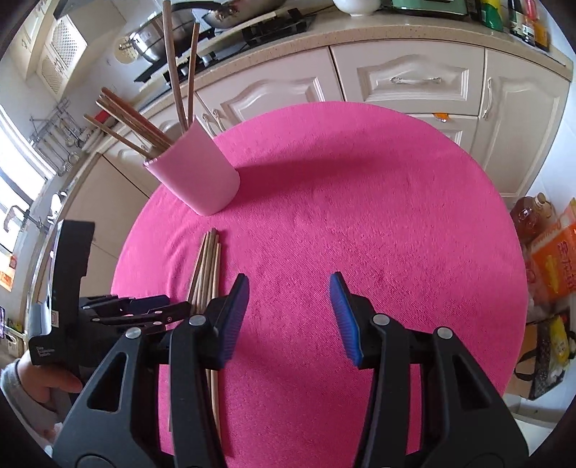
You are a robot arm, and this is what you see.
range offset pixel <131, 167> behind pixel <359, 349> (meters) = 0.867
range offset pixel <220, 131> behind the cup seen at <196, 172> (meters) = 0.457
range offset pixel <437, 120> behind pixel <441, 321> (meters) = 0.352
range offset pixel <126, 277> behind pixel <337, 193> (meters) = 0.063
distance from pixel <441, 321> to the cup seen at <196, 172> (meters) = 0.276
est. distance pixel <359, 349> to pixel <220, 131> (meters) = 0.760
